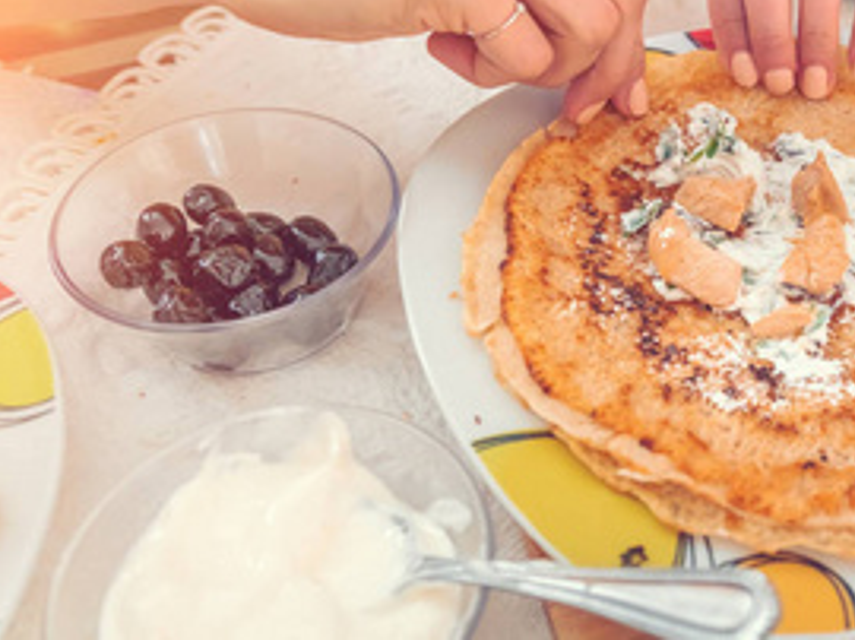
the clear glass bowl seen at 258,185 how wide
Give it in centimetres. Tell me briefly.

Looks like 12.6 cm.

